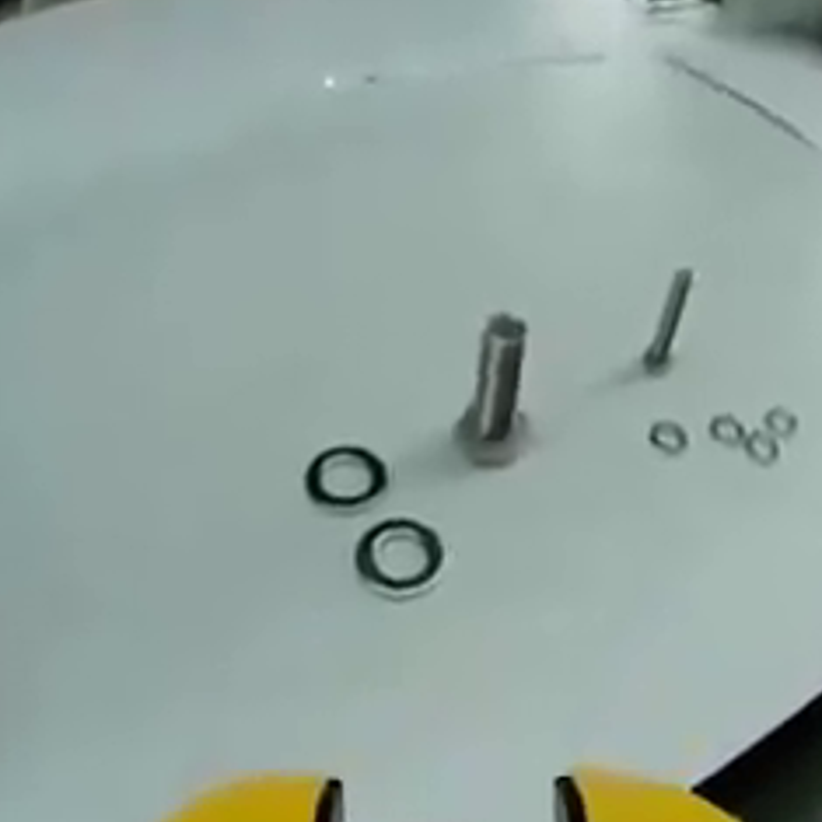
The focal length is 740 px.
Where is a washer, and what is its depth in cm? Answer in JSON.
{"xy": [397, 582], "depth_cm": 28.9}
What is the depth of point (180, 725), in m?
0.247
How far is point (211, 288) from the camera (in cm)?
40.1
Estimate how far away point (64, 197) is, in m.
0.467
